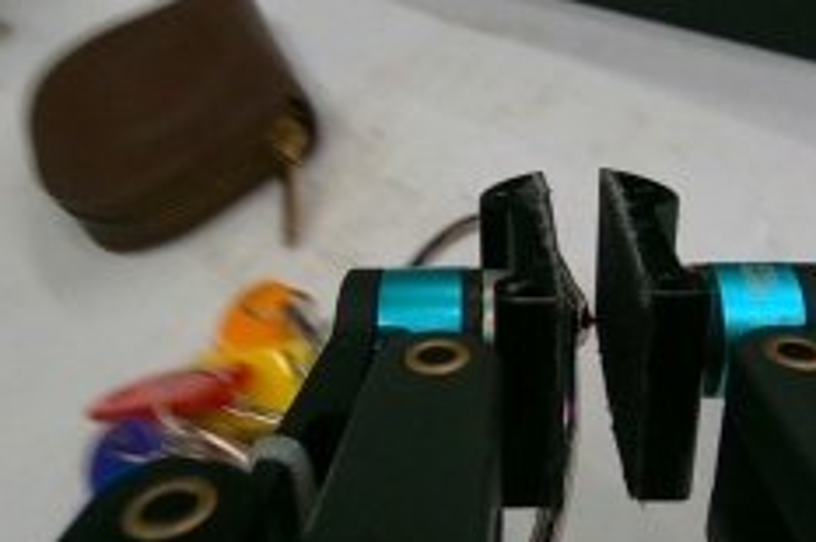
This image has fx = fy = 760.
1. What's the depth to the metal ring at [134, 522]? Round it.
2 inches
